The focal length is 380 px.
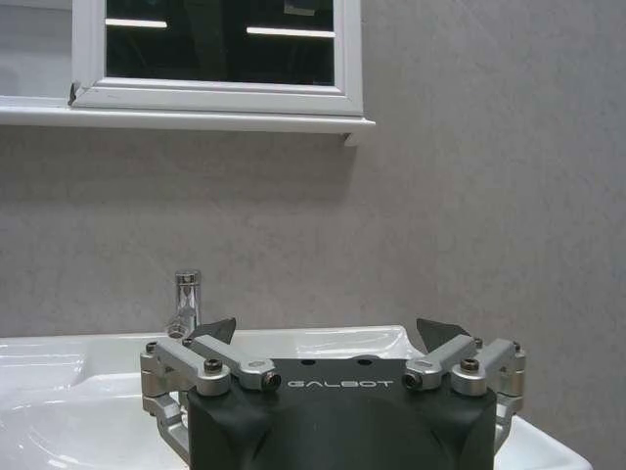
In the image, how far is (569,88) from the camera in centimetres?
83.4

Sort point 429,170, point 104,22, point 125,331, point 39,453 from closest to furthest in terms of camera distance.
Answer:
1. point 39,453
2. point 104,22
3. point 125,331
4. point 429,170

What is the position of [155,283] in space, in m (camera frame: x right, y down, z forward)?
(-0.291, 0.086, 0.717)

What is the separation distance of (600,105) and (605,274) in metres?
0.378

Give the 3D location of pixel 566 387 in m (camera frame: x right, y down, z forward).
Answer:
(0.557, 0.322, 0.812)

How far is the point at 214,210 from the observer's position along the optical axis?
0.735 metres

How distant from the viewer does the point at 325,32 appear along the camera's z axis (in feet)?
2.243

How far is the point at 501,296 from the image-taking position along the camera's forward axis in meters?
0.802

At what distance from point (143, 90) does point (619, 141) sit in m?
0.991

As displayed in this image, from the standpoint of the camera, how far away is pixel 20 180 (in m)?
0.690

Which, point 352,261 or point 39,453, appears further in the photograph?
point 352,261

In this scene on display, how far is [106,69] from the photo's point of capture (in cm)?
61.9

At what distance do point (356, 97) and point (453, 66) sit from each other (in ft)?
0.964

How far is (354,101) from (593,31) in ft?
2.070

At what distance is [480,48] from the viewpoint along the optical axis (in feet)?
2.665

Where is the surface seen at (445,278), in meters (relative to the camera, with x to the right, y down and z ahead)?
(0.284, 0.084, 0.789)

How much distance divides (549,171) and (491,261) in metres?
0.240

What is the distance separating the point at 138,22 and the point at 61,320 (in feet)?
1.802

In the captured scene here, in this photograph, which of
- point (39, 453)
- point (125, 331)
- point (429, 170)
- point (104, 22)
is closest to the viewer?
point (39, 453)

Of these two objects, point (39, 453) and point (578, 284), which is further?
point (578, 284)

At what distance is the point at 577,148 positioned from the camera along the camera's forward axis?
2.725ft

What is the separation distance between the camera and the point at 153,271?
717 millimetres

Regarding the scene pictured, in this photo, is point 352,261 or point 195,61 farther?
point 352,261
